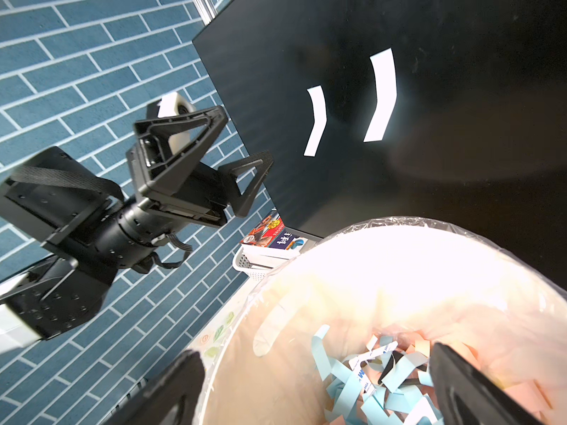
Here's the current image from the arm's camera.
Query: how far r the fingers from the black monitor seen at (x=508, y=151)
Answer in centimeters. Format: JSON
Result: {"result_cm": 21.0}
